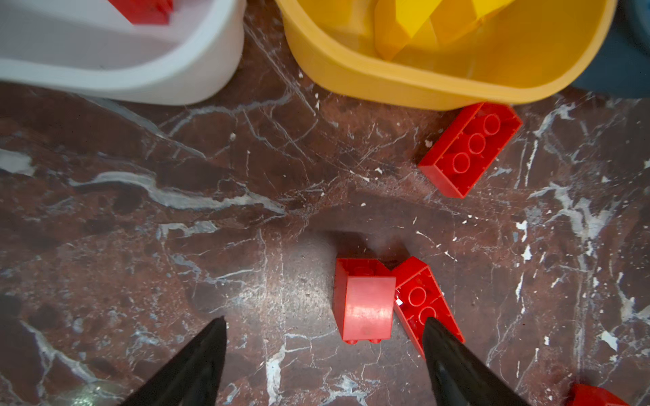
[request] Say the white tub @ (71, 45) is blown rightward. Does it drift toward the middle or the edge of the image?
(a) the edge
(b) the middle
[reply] b
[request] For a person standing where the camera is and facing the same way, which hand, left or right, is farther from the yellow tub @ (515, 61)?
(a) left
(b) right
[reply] a
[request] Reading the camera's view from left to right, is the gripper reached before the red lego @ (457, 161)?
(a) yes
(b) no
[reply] a
